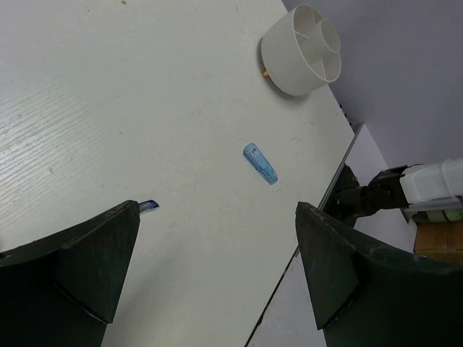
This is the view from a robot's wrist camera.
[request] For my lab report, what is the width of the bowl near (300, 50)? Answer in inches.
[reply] The physical width of the bowl near (300, 50) comes out to 5.7in.
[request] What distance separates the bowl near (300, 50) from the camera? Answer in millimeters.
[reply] From the viewpoint of this photo, the bowl near (300, 50) is 470mm away.
